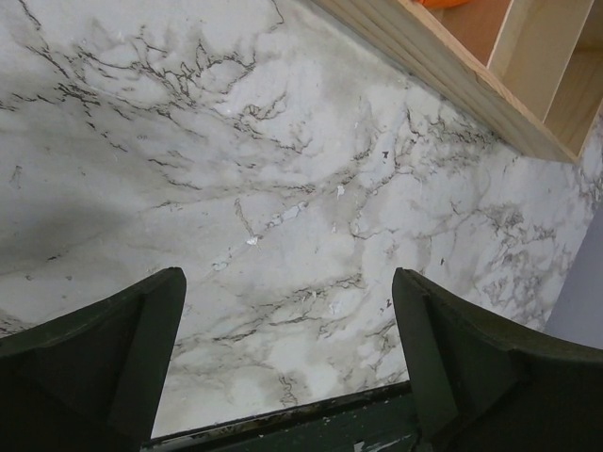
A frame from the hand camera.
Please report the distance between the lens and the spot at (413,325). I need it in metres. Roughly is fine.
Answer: The spot at (413,325) sits about 0.12 metres away.
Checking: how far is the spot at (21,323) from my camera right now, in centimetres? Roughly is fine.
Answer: About 16 centimetres from the camera.
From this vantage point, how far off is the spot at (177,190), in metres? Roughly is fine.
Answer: That's 0.18 metres.
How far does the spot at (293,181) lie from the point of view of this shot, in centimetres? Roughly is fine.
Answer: Close to 22 centimetres.
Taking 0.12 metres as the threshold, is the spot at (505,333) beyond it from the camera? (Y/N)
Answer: N.
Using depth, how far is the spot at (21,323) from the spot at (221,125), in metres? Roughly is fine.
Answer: They're about 0.13 metres apart.
